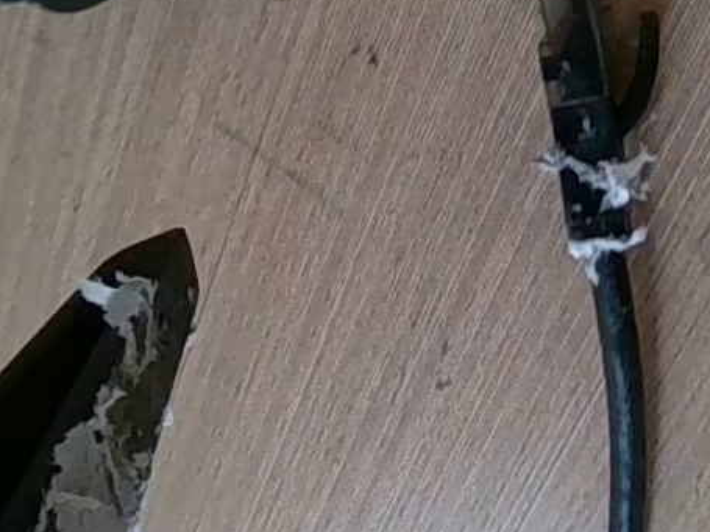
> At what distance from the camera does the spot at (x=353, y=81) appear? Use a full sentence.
The image puts the spot at (x=353, y=81) at a depth of 15.4cm.
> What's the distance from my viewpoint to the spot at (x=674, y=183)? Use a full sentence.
The spot at (x=674, y=183) appears at a camera distance of 14.5cm.
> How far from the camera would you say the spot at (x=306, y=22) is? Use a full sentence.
Measured from the camera, the spot at (x=306, y=22) is 15.2cm away.
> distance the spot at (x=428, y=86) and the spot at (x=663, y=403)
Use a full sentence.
A straight line from the spot at (x=428, y=86) to the spot at (x=663, y=403) would be 6.2cm long.
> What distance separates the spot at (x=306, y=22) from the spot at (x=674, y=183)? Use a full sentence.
The spot at (x=674, y=183) lies at a distance from the spot at (x=306, y=22) of about 5.9cm.
